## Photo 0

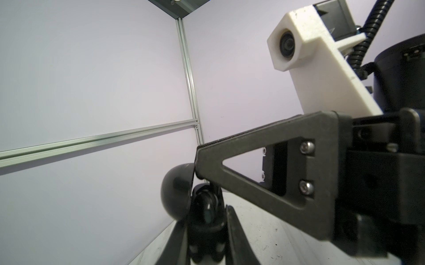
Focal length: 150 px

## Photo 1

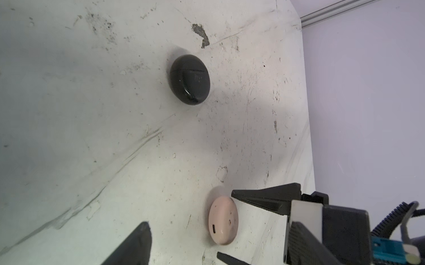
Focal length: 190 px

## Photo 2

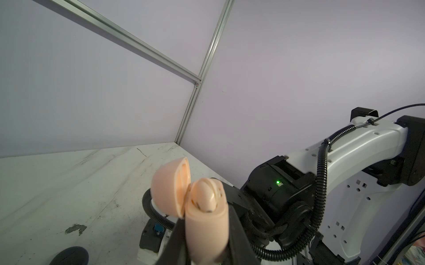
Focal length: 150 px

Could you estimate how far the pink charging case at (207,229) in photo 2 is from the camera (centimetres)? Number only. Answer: 6.6
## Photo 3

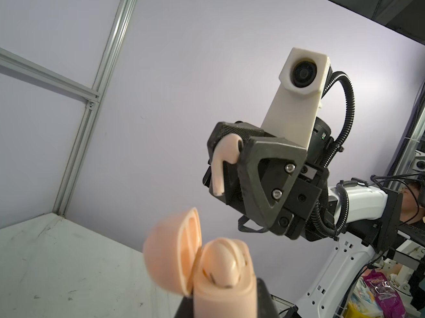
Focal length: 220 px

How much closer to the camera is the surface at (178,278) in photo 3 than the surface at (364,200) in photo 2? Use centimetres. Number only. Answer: 22.8
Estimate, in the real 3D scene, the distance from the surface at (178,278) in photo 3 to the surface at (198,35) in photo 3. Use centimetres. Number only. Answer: 79.4
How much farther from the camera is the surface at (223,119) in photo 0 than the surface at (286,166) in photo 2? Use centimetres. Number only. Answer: 60.4
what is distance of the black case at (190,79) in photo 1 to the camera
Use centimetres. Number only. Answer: 19.0
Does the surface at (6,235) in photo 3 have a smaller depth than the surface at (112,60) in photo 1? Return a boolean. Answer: False
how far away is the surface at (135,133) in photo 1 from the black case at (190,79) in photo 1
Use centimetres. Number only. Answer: 7.0
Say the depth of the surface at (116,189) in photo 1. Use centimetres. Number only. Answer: 15.2
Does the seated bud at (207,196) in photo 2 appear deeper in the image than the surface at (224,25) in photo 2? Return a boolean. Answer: False
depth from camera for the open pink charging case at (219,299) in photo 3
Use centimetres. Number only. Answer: 6.6
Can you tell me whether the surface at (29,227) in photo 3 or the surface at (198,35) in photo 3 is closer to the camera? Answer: surface at (29,227) in photo 3
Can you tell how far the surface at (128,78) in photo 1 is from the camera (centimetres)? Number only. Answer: 16.3
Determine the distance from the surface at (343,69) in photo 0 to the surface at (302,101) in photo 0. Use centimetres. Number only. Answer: 3.9
